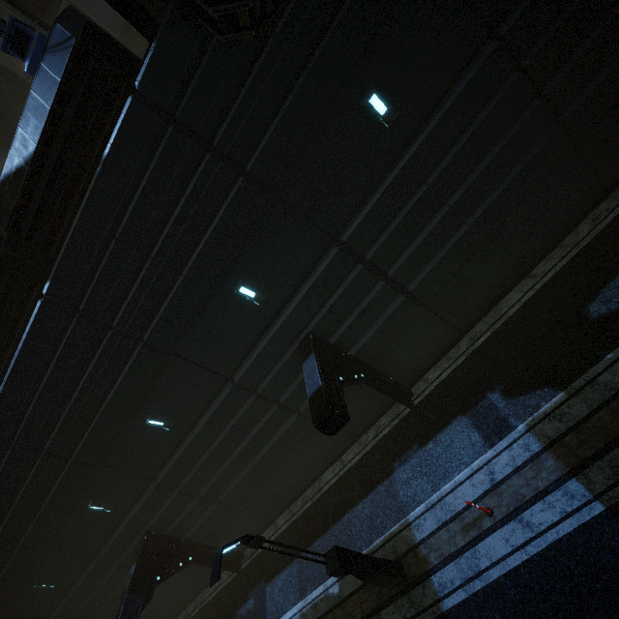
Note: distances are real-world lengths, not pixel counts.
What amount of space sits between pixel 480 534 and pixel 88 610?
2047cm

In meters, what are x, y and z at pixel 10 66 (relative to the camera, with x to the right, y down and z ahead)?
(-14.33, -11.64, 14.81)

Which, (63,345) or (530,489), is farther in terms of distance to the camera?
(63,345)

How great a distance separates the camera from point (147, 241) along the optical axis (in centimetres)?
825

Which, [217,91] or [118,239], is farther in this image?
[118,239]

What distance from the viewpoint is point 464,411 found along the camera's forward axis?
9.69m

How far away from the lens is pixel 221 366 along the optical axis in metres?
10.6

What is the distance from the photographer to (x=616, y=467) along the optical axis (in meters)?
6.37

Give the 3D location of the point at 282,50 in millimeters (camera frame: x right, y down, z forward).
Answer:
(-585, -5695, 6812)

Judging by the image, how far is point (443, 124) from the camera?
787 centimetres

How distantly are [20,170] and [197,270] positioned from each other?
4.81 m

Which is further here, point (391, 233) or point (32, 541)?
point (32, 541)

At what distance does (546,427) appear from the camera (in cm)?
771

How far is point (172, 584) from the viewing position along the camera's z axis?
53.7 ft

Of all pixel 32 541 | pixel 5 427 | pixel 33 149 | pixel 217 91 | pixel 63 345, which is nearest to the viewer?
pixel 217 91

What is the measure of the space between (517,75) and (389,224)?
14.8 feet

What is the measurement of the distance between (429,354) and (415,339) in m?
0.97

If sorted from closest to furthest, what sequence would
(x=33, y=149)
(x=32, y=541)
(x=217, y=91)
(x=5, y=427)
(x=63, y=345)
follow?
(x=217, y=91) < (x=33, y=149) < (x=63, y=345) < (x=5, y=427) < (x=32, y=541)

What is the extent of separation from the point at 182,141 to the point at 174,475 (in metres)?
12.0

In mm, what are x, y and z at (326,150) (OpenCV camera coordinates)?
(438, -4113, 8000)

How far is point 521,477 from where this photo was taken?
7.59 meters

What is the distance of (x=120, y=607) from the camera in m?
11.5

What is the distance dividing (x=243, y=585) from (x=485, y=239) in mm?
17778
